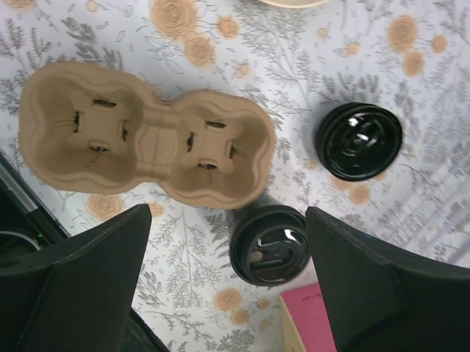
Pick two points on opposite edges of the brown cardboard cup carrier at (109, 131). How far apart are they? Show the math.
True span ≈ 21.4 cm
Edge pixels: (18, 117), (272, 158)
Span in the image = √((272 - 18)² + (158 - 117)²) = 257 px
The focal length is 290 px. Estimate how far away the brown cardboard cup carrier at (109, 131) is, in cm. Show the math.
Depth = focal length · true span / span in the image = 290 · 21.4 / 257 = 24.1 cm
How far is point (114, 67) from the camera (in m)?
0.293
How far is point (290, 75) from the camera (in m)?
0.329
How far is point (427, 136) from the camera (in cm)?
39.2
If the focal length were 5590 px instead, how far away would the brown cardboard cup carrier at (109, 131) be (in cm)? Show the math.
Depth = focal length · true span / span in the image = 5590 · 21.4 / 257 = 465.5 cm
